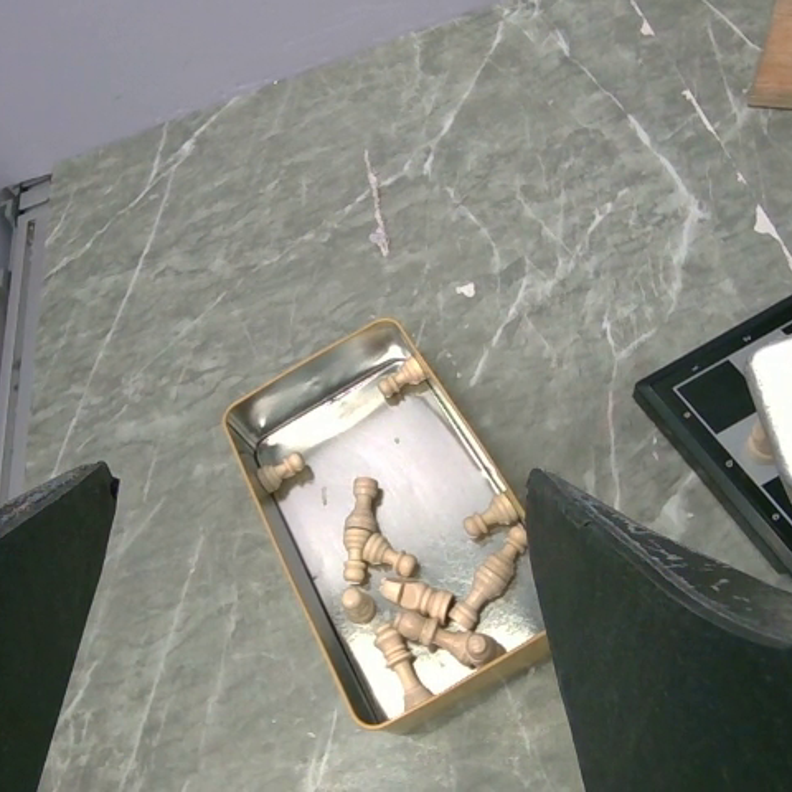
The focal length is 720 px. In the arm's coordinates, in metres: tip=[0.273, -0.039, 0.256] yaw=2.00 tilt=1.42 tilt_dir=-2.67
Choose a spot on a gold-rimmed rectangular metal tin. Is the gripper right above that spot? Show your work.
Gold-rimmed rectangular metal tin: pixel (403, 441)
Going straight down, the gripper lands at: (464, 673)
Gap right in the image ≈ -0.025 m
Gap up in the image ≈ 0.129 m
Image right, in the arm's axes = (cos(yaw), sin(yaw)) = (cos(2.00), sin(2.00)) = (-0.416, 0.909)
Image up, in the arm's axes = (-sin(yaw), cos(yaw)) = (-0.909, -0.416)
Move = gap right * image right + gap up * image up = -0.025 * (-0.416, 0.909) + 0.129 * (-0.909, -0.416) = (-0.107, -0.076) m
Goal = tip + move = (0.273, -0.039) + (-0.107, -0.076) = (0.166, -0.115) m
Length of the move = sqrt((-0.107)^2 + (-0.076)^2) = 0.131 m
Lined up (within 0.02 m)? 0.131 >= 0.02, so no
